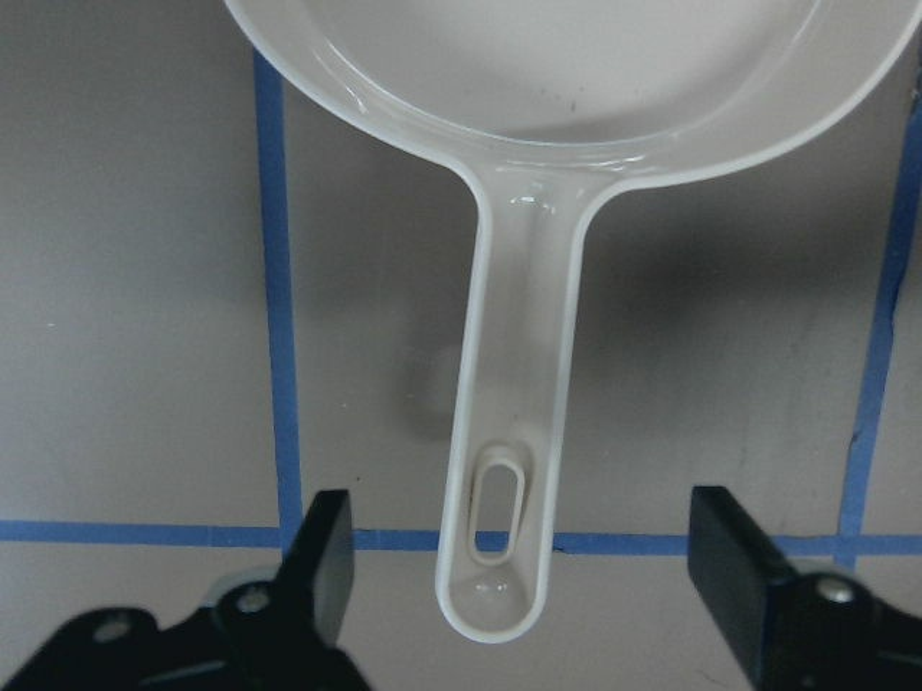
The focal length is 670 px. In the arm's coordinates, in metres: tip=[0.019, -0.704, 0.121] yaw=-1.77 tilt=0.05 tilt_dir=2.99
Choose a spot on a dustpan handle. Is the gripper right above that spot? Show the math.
Dustpan handle: at (504, 432)
Spot straight below the gripper: (514, 441)
Error right in the picture ~ -0.003 m
Error up in the picture ~ 0.003 m
Picture right, in the arm's axes = (cos(yaw), sin(yaw)) = (cos(-1.77), sin(-1.77)) = (-0.198, -0.980)
Picture up, in the arm's axes = (-sin(yaw), cos(yaw)) = (0.980, -0.198)
Move = error right * picture right + error up * picture up = -0.003 * (-0.198, -0.980) + 0.003 * (0.980, -0.198) = (0.004, 0.002) m
Target = tip + move = (0.019, -0.704) + (0.004, 0.002) = (0.023, -0.702) m
Length of the move = sqrt(0.004**2 + 0.002**2) = 0.004 m
Lined up (within 0.02 m)? 0.004 < 0.02, so yes
